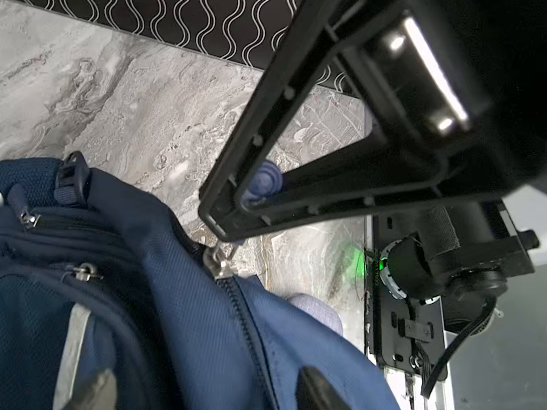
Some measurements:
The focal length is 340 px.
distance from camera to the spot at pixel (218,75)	49.9 cm
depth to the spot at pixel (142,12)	52.6 cm
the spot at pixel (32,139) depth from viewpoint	36.9 cm
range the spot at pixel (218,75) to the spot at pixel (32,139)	27.1 cm
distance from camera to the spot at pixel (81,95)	41.8 cm
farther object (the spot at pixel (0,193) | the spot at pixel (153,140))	the spot at pixel (153,140)
